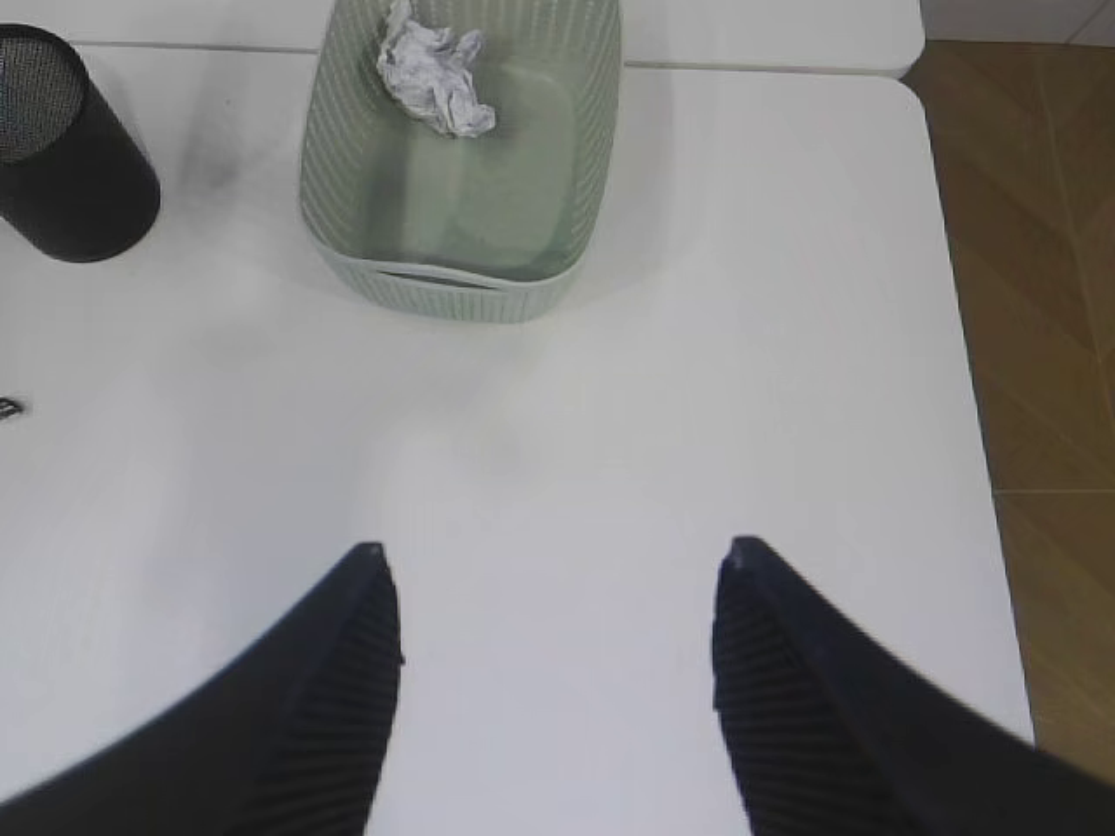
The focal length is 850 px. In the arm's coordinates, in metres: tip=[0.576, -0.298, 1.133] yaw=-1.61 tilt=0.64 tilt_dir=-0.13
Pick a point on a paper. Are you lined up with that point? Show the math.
Paper: pixel (424, 61)
Spot straight below the gripper: (497, 566)
Error right in the picture ≈ -0.042 m
Error up in the picture ≈ 0.281 m
Picture right, in the arm's axes = (cos(yaw), sin(yaw)) = (cos(-1.61), sin(-1.61)) = (-0.039, -0.999)
Picture up, in the arm's axes = (-sin(yaw), cos(yaw)) = (0.999, -0.039)
Move = error right × picture right + error up × picture up = -0.042 × (-0.039, -0.999) + 0.281 × (0.999, -0.039) = (0.282, 0.031) m
New position = tip + move = (0.576, -0.298) + (0.282, 0.031) = (0.858, -0.267) m
Distance to move = √(0.282² + 0.031²) = 0.284 m
Lined up (within 0.02 m)? 0.284 ≥ 0.02, so no
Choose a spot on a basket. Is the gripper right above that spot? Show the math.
Basket: pixel (443, 227)
Spot straight below the gripper: (497, 566)
Error right in the picture ≈ -0.032 m
Error up in the picture ≈ 0.201 m
Picture right, in the arm's axes = (cos(yaw), sin(yaw)) = (cos(-1.61), sin(-1.61)) = (-0.039, -0.999)
Picture up, in the arm's axes = (-sin(yaw), cos(yaw)) = (0.999, -0.039)
Move = error right × picture right + error up × picture up = -0.032 × (-0.039, -0.999) + 0.201 × (0.999, -0.039) = (0.202, 0.024) m
New position = tip + move = (0.576, -0.298) + (0.202, 0.024) = (0.778, -0.274) m
Distance to move = √(0.202² + 0.024²) = 0.203 m
Lined up (within 0.02 m)? 0.203 ≥ 0.02, so no
